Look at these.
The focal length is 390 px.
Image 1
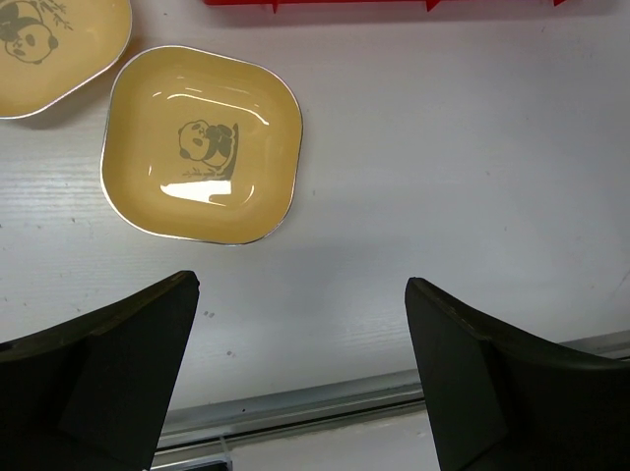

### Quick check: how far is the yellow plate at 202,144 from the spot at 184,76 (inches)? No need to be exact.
It comes to 2 in.

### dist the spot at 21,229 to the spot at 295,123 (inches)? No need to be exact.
The distance is about 9 in.

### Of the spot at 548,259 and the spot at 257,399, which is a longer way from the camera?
Probably the spot at 548,259.

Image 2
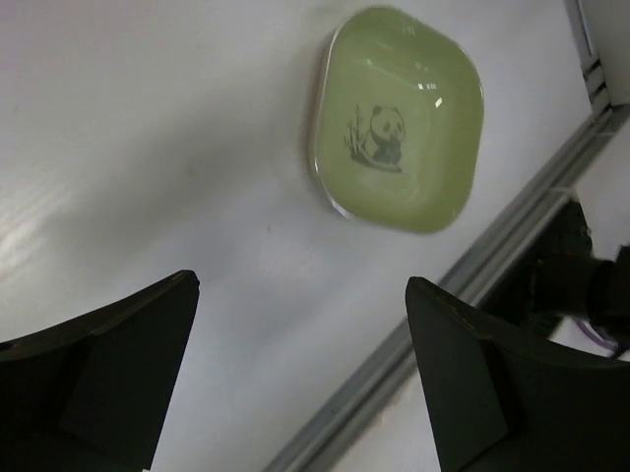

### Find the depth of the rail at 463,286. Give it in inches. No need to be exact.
I'd estimate 14 in.

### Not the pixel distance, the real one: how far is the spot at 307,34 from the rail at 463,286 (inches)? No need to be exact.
~10 in

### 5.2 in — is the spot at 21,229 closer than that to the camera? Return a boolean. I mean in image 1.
False

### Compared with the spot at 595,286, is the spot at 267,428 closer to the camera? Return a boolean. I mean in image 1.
True

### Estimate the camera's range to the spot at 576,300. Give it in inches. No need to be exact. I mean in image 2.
Depth: 14 in.

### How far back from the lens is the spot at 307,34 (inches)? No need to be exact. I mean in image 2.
Roughly 10 in from the viewpoint.

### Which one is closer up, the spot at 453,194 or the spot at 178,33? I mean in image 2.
Looks like the spot at 178,33.

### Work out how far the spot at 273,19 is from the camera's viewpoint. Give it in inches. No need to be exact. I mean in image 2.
Its depth is about 10 in.

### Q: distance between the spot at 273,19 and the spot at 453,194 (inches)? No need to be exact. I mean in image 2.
About 7 in.

